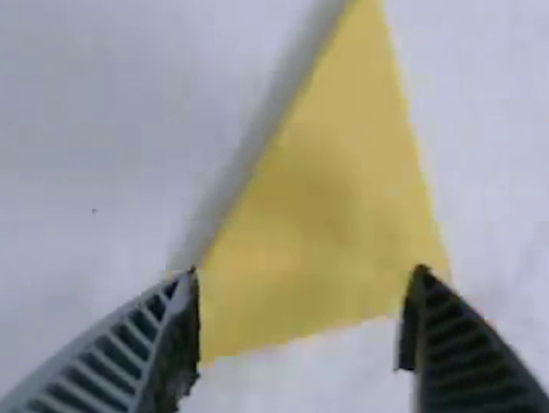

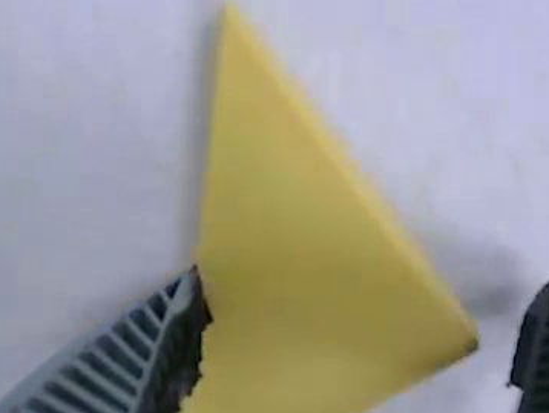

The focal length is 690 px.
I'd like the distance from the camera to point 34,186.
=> about 0.123 metres
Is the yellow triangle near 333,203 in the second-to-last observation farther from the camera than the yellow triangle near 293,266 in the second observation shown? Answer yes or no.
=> yes
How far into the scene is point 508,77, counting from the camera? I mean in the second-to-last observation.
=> about 0.144 metres
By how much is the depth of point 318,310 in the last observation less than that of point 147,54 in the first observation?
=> 0.021 metres
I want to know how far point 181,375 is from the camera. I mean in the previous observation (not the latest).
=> about 0.112 metres
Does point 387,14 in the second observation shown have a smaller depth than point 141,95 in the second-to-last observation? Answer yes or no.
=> yes
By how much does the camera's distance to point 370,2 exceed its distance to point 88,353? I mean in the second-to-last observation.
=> about 0.041 metres
